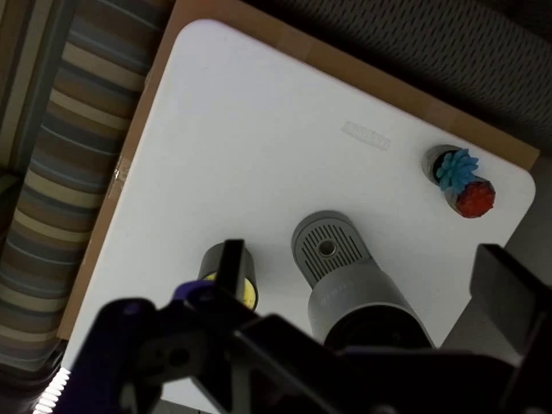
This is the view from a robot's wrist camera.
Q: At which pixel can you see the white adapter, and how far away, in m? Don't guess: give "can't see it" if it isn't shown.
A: can't see it
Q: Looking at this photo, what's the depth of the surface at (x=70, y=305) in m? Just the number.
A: 0.723
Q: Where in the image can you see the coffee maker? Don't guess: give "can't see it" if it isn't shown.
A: (x=359, y=290)
